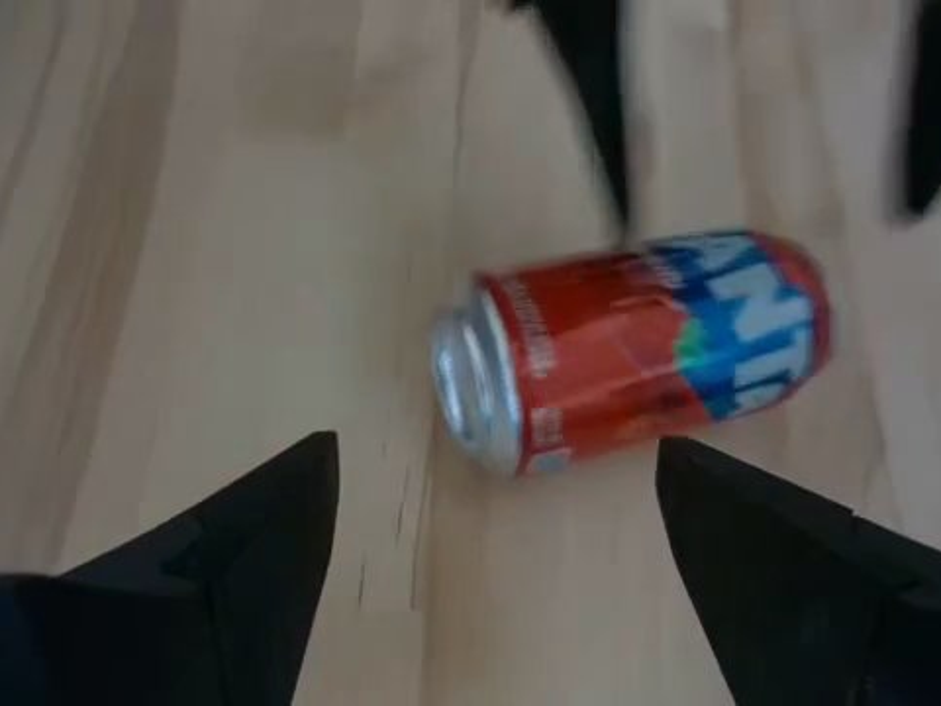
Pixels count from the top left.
The physical length of the can comes to roughly 12 centimeters.
The can is approximately 5 centimeters in width.
The can appears at a camera distance of 17 centimeters.
